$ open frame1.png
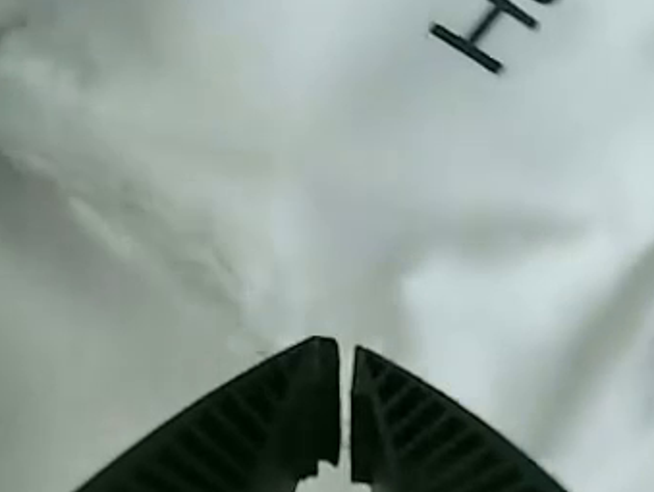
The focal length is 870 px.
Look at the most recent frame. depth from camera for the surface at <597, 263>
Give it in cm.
22.0

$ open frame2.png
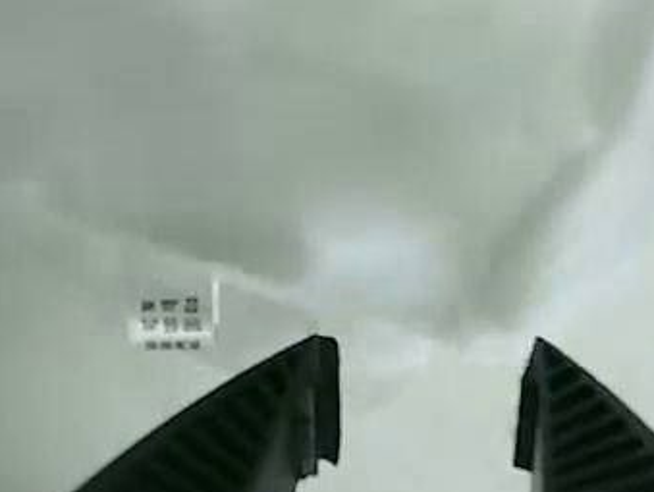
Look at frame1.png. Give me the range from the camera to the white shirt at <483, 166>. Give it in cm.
21.5

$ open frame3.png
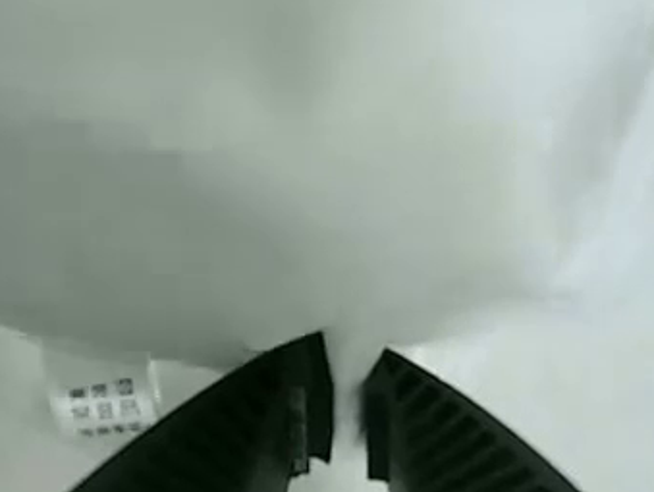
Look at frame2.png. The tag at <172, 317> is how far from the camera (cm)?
19.1

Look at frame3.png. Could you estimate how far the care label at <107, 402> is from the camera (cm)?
16.4

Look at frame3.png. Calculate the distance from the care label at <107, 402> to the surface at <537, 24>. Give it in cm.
10.1

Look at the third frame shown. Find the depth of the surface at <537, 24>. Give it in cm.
13.9

